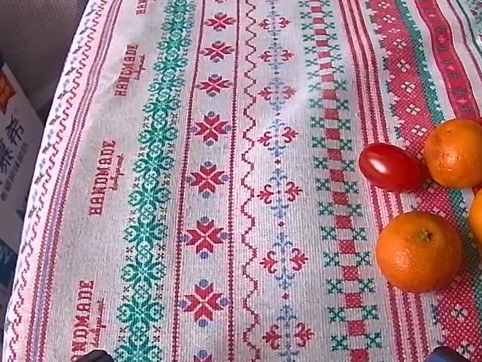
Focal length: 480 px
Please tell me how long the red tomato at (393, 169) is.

Physically, the red tomato at (393, 169) is about 3.0 cm in length.

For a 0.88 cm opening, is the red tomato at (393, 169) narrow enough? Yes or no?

no

